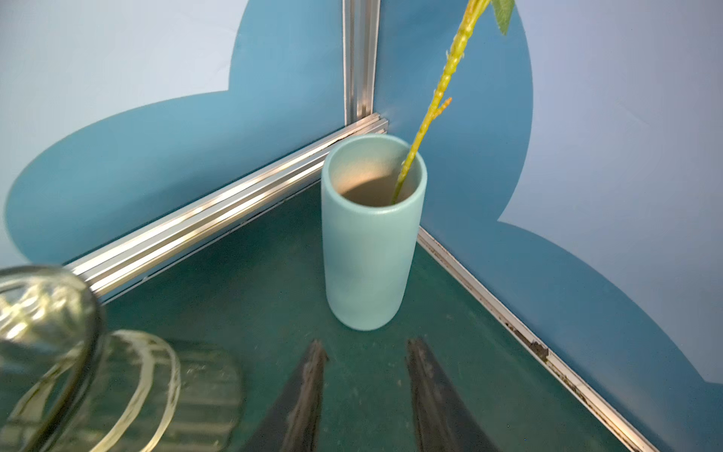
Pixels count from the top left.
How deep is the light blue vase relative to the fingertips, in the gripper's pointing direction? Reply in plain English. Approx. 9.1 cm.
